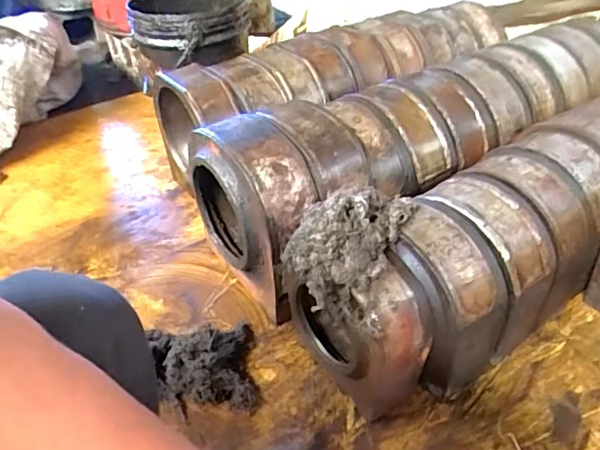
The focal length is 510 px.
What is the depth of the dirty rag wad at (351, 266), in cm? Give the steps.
Edge pixels: (370, 187), (320, 316)
Physical size ≈ 18.5 cm
Size in pixels = √((370 - 320)² + (316 - 187)²) = 138 px
Distance from the camera = focal length · physical size / size in pixels = 510 · 18.5 / 138 = 68.4 cm
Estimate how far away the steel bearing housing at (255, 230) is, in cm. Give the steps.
Edge pixels: (222, 120), (288, 318)
Physical size ≈ 36.7 cm
Size in pixels = √((288 - 222)² + (318 - 120)²) = 209 px
Distance from the camera = focal length · physical size / size in pixels = 510 · 36.7 / 209 = 89.6 cm
